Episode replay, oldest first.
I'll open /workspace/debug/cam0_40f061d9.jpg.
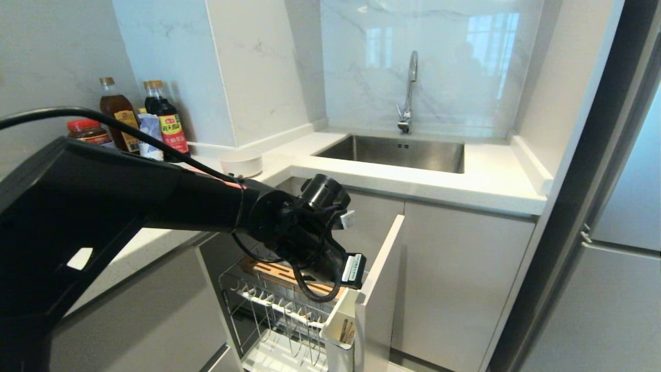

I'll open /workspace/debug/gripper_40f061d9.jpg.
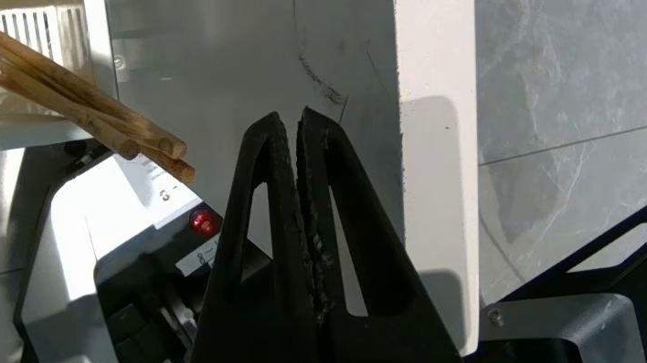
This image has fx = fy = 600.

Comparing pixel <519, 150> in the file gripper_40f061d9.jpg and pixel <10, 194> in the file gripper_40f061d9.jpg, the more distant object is pixel <519, 150> in the file gripper_40f061d9.jpg.
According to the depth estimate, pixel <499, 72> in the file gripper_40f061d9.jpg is 1.23 m from the camera.
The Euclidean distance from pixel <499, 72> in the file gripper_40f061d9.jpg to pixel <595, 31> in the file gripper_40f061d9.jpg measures 0.26 m.
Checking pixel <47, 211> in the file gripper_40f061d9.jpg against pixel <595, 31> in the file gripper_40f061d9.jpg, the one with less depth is pixel <47, 211> in the file gripper_40f061d9.jpg.
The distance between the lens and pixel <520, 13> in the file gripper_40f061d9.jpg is 1.20 m.
